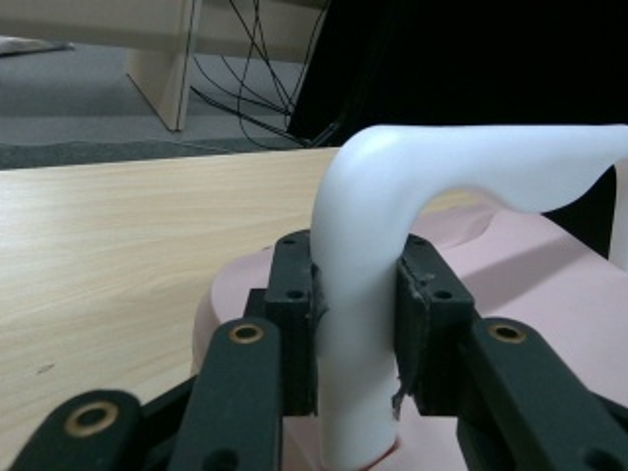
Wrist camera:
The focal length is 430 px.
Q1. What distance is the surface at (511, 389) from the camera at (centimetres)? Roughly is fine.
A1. approximately 6 cm

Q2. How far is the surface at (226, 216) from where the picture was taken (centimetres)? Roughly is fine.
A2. approximately 40 cm

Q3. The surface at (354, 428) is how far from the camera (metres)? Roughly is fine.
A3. approximately 0.10 m

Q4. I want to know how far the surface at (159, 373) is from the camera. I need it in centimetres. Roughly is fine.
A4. approximately 26 cm

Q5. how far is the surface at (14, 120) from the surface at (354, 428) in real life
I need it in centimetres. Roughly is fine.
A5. approximately 175 cm

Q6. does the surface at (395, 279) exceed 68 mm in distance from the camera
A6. yes

